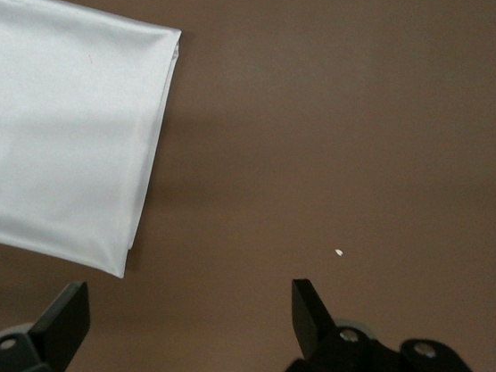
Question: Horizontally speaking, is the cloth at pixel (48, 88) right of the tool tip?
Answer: No

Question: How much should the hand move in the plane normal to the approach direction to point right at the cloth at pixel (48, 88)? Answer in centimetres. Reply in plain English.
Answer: The sideways and vertical offset from the gripper's axis to the cloth at pixel (48, 88) is 21.0 cm to the left and 11.9 cm up.

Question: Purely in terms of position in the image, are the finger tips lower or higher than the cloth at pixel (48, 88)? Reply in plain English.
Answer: The finger tips are lower in the image.

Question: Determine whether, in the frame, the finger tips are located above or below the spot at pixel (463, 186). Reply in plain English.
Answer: The finger tips appear below the spot at pixel (463, 186) in the frame.

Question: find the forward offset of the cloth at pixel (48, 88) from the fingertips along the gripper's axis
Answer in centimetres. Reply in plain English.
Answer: Along the gripper's pointing direction, the cloth at pixel (48, 88) lies ahead of the fingertips by 31.8 cm.

